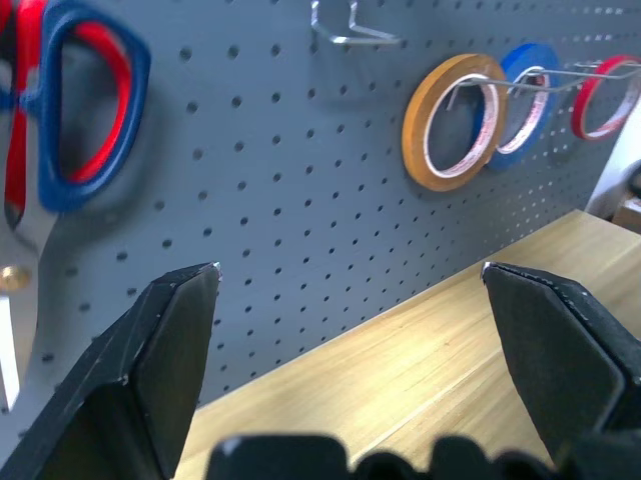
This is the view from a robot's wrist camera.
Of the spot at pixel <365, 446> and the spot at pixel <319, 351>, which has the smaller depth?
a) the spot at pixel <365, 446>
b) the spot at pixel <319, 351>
a
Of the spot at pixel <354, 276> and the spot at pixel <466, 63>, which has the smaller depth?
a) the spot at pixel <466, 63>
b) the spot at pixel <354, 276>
a
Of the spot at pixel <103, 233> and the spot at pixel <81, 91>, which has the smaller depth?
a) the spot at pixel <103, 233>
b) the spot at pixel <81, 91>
b
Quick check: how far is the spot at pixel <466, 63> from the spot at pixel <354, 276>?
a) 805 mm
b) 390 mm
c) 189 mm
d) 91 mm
c
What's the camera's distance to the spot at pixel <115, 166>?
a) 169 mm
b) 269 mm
a
